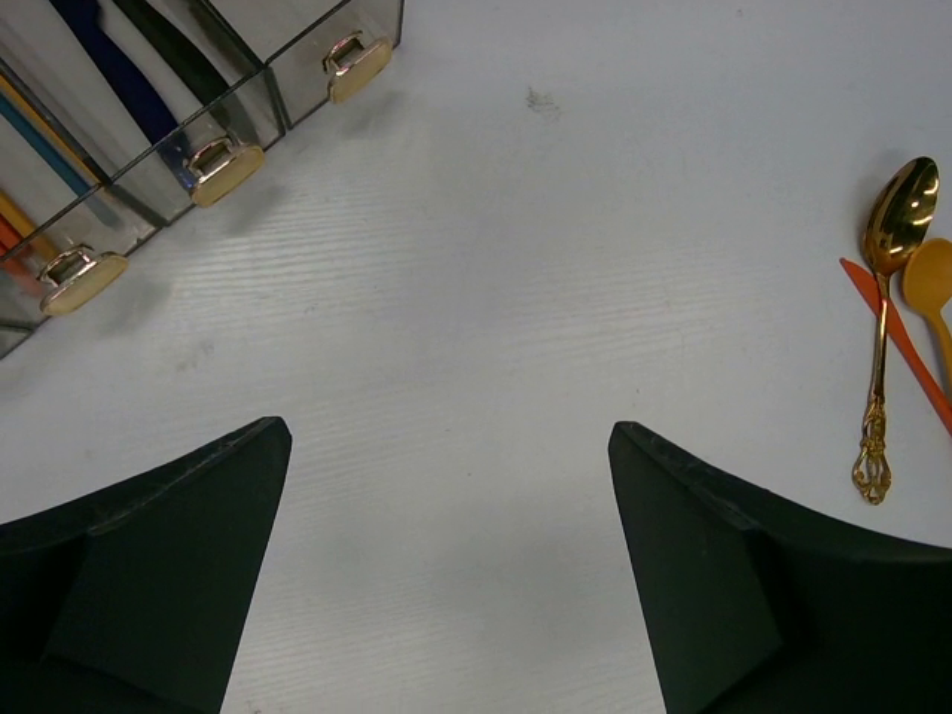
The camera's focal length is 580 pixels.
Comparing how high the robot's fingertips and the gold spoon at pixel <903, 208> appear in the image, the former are lower.
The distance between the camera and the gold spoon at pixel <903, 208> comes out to 329 mm.
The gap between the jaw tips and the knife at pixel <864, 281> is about 324 mm.
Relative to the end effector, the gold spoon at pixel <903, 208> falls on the right.
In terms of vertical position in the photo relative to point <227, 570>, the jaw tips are further up.
